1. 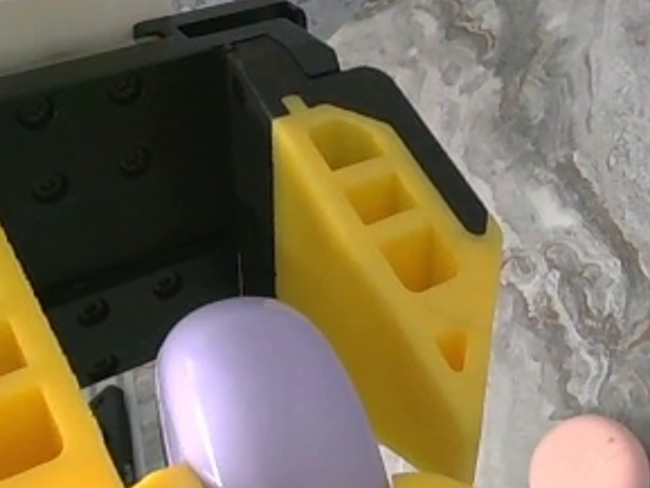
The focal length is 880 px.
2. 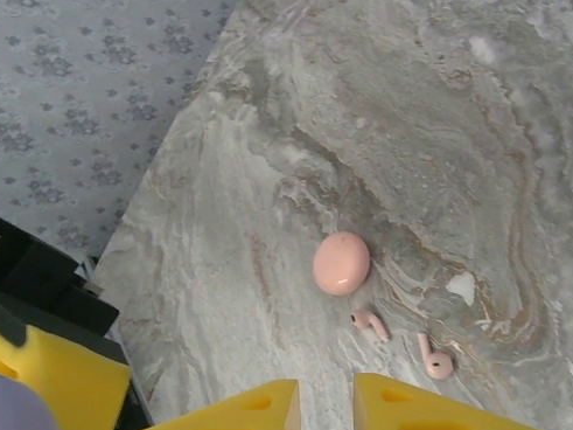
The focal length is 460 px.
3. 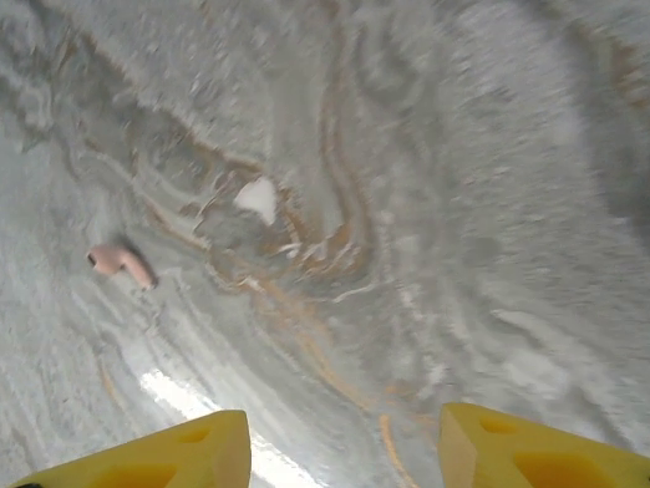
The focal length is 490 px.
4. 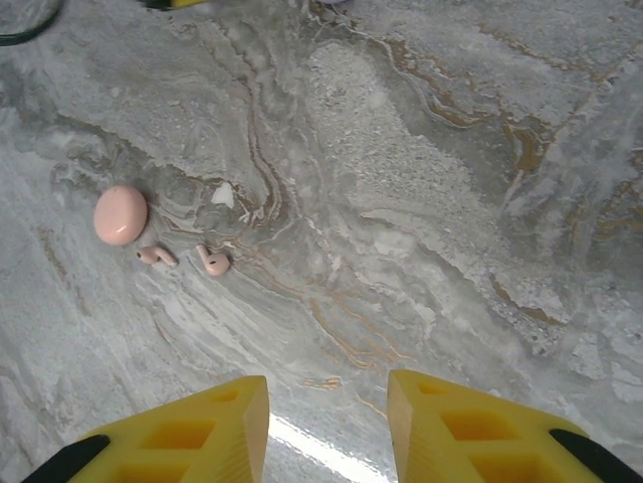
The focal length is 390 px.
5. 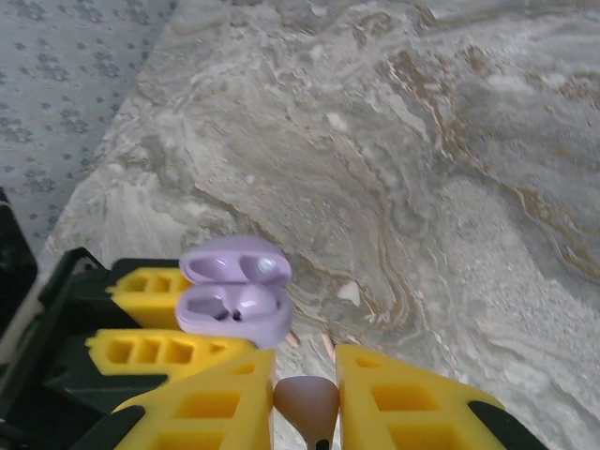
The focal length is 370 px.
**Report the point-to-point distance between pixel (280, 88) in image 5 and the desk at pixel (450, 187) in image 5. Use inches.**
Roughly 9.5 in in a straight line.

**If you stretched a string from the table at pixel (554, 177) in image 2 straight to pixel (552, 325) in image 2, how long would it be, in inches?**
About 3.5 in, straight-line.

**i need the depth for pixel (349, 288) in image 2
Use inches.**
13.1 in from the camera.

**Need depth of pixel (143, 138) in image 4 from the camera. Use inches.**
13.2 in from the camera.

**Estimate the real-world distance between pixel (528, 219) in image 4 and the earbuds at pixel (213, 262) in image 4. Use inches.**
They're about 7.7 in apart.

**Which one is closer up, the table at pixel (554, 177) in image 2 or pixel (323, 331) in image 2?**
That would be the table at pixel (554, 177) in image 2.

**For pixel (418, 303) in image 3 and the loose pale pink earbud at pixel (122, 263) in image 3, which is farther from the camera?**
The loose pale pink earbud at pixel (122, 263) in image 3 is the farther one.

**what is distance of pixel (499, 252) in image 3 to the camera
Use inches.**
That's 7.3 in.

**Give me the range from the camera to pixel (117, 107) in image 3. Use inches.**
Close to 9.4 in.

